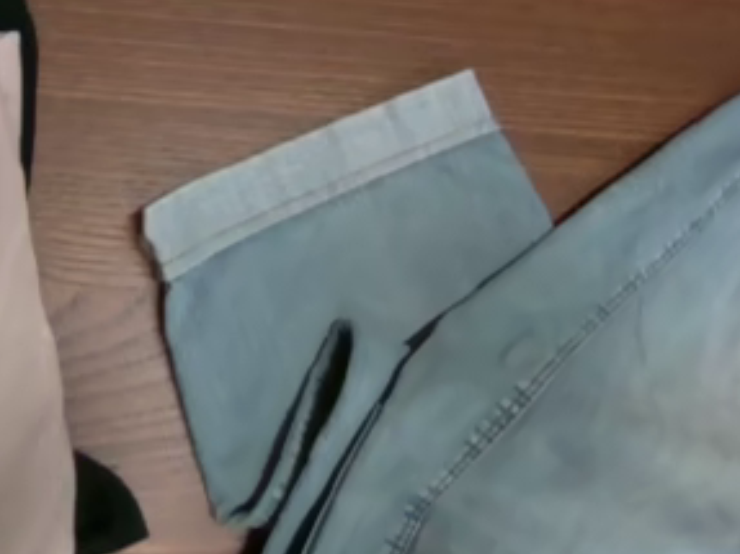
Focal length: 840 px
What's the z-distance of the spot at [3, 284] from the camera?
32.4 cm

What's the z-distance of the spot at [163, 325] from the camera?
38.7 cm

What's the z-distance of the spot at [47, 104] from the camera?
37.6 cm

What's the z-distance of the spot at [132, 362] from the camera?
37.9 cm

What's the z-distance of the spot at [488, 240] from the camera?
45.8 cm

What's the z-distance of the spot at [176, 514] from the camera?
38.0 cm

